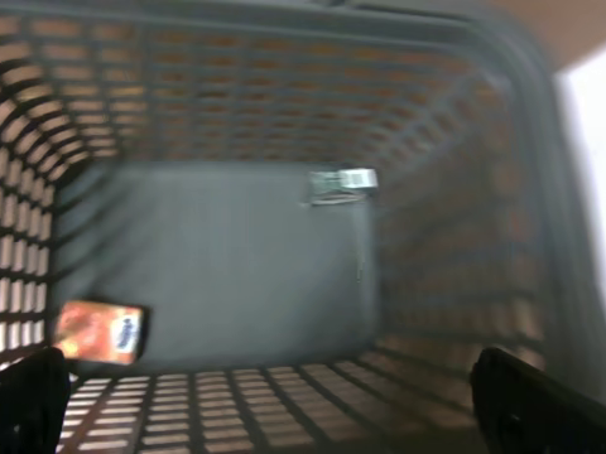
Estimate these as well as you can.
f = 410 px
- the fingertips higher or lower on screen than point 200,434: higher
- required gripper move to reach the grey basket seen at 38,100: 18.3 centimeters to the left, 2.0 centimeters up and 26.6 centimeters forward
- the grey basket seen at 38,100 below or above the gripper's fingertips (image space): above
